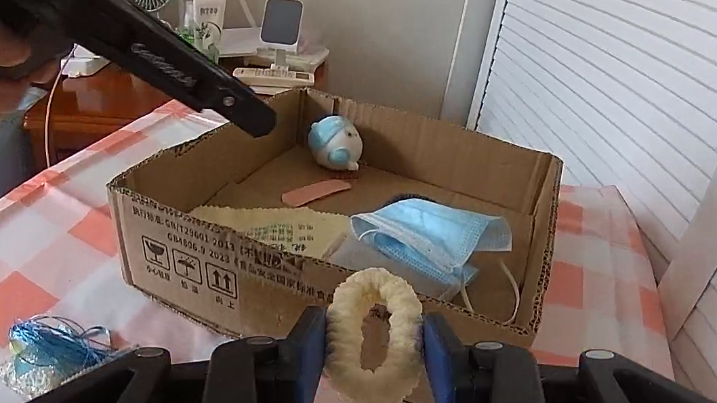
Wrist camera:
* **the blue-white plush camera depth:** 43.9 cm
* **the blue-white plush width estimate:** 4.9 cm
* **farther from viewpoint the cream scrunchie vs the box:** the box
